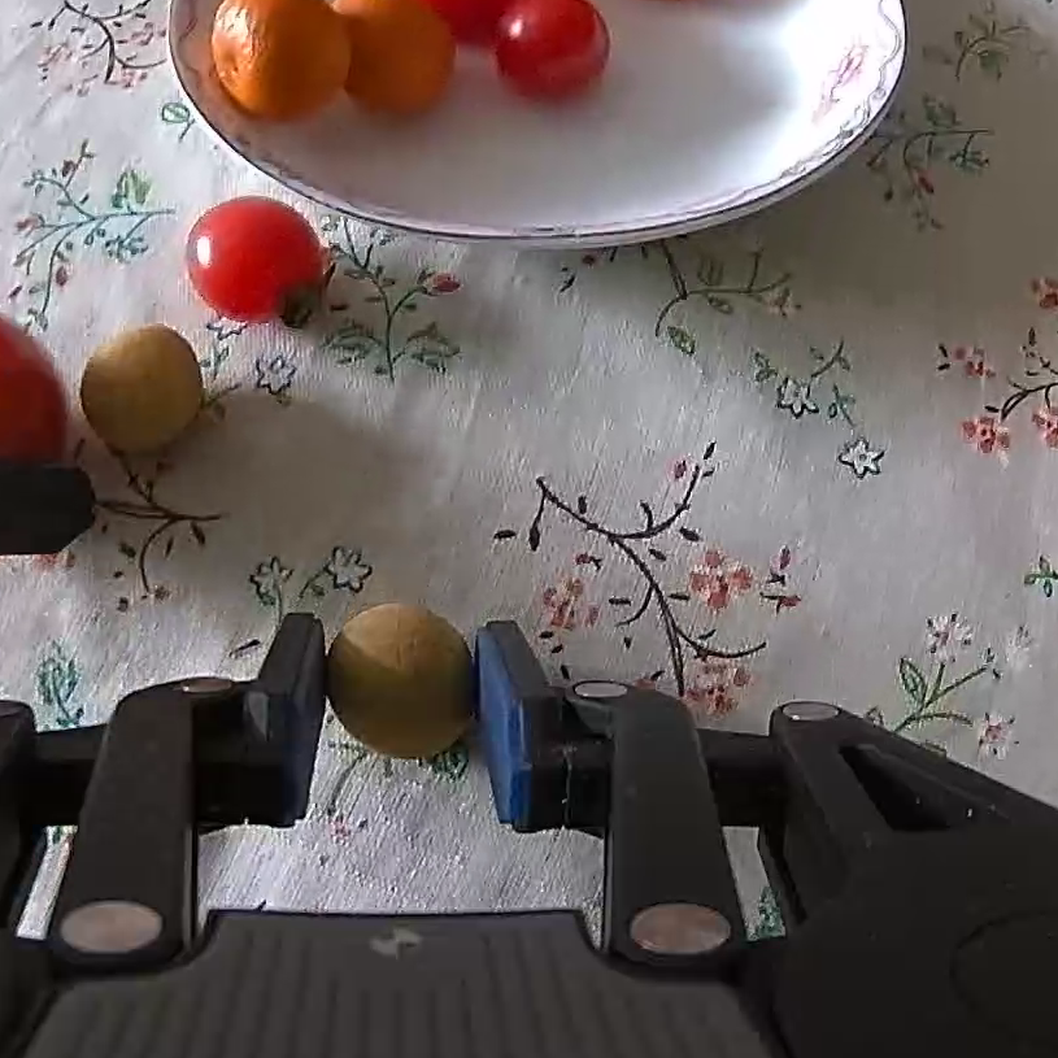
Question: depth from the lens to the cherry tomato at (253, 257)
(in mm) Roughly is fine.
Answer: 197 mm

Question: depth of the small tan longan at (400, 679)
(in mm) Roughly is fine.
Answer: 134 mm

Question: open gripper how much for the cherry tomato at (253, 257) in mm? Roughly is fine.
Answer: 28 mm

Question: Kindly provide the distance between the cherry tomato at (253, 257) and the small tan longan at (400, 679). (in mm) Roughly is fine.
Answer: 99 mm

